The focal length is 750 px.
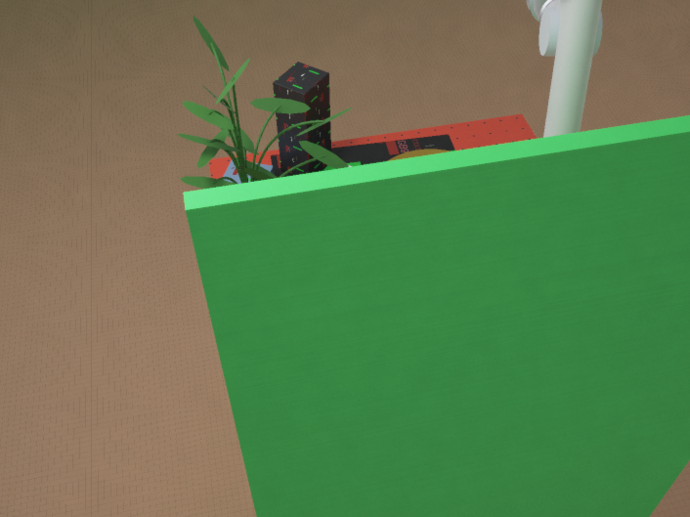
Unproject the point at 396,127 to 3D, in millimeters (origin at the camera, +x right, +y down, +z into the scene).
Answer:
(199, -509, 2926)

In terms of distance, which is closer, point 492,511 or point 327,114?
point 492,511

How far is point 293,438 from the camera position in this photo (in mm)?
845

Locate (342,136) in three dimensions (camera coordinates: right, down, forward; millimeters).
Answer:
(-9, -469, 2892)

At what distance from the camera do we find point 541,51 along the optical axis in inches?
43.08

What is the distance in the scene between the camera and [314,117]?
1.33 meters

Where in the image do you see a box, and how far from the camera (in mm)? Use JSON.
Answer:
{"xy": [318, 99], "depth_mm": 1313}

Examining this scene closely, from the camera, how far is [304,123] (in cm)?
103.6

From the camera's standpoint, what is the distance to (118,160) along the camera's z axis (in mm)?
2805

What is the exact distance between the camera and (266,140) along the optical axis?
287.9cm

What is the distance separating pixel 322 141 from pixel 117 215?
4.693 feet

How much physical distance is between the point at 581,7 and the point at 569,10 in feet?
0.06

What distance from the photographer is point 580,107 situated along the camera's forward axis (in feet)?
3.54

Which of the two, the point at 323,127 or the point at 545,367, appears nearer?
the point at 545,367

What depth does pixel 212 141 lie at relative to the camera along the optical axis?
102.0cm

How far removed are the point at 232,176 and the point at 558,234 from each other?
0.82 meters

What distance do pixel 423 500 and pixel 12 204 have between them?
83.20 inches

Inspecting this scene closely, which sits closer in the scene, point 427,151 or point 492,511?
point 492,511
